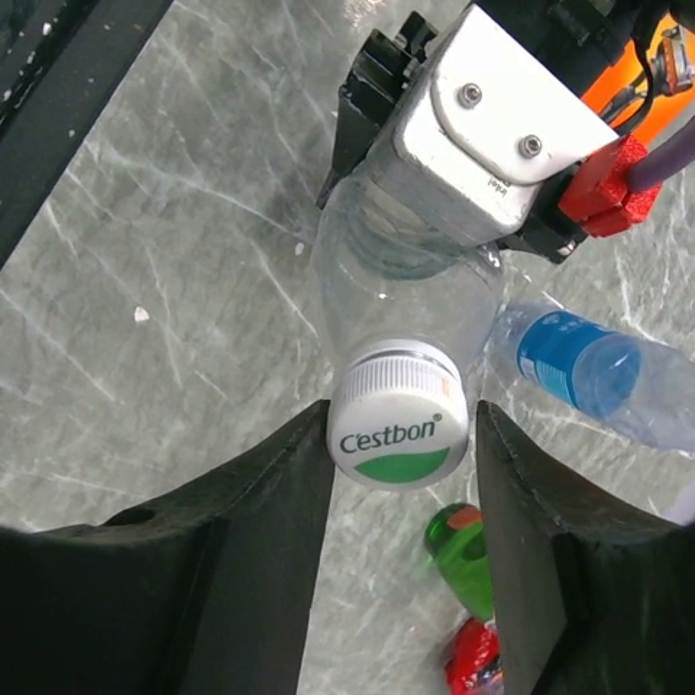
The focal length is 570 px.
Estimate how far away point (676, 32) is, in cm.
43.7
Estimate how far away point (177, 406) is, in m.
0.376
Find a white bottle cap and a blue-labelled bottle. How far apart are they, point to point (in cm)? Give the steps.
White bottle cap: pixel (398, 413), depth ≈ 13.0 cm
Blue-labelled bottle: pixel (636, 384), depth ≈ 35.3 cm
Gap in the image plane ≈ 13.8 cm
Depth gap = 35.3 - 13.0 = 22.3 cm
Straight-line distance = √(gap in the image plane² + depth gap²) = √(13.8² + 22.3²) = 26.2 cm
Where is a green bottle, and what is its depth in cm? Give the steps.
Location: (456, 546)
Opposite edges: (449, 505), (464, 605)
Span in the image = √((464 - 449)² + (605 - 505)²) = 101 px
True span ≈ 8.5 cm
Depth = focal length · true span / span in the image = 570 · 8.5 / 101 = 48.0 cm
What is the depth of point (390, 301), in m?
0.179
